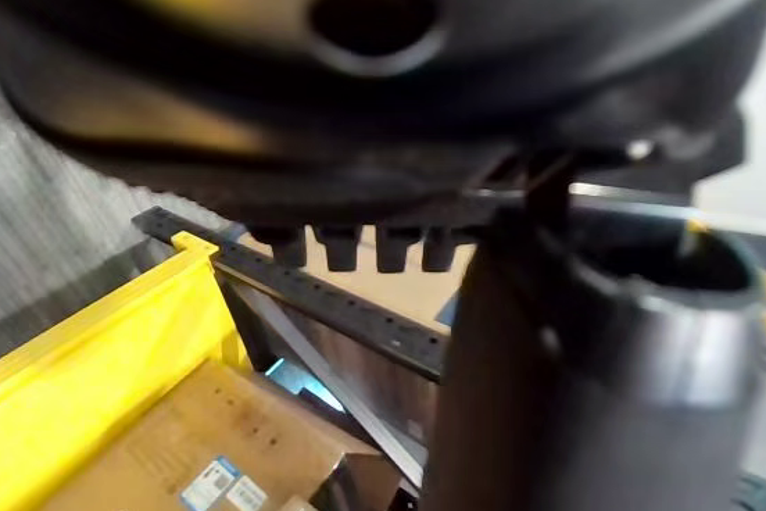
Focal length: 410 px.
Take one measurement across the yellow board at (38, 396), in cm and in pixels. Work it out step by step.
Physical size: about 15.7 cm
Endpoints: (8, 355), (85, 459)
Size in the image = sqrt((85 - 8)^2 + (459 - 355)^2) = 129 px
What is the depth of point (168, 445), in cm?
51.7
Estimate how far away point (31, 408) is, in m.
0.445
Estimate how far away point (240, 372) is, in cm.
58.5
